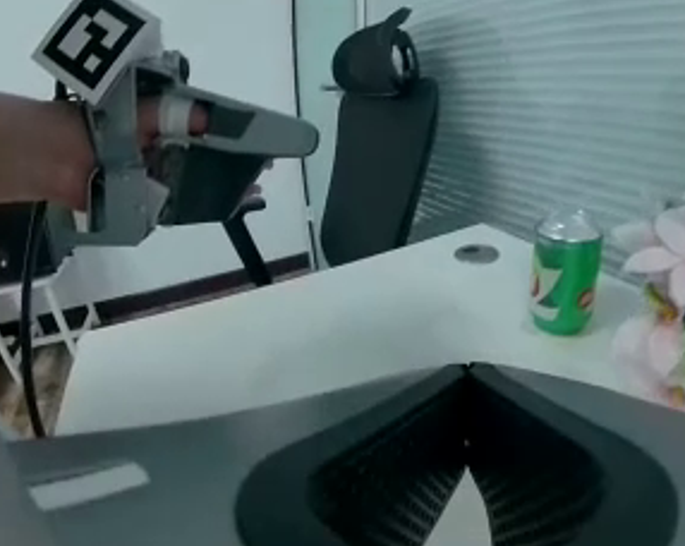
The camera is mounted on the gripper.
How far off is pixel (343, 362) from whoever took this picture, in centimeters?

35.1 centimeters

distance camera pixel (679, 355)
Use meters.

0.128 meters

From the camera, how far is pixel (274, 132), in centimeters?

24.4 centimeters

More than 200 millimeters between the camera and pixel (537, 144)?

yes

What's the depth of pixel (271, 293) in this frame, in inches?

19.1 inches

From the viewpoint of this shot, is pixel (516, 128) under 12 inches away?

no

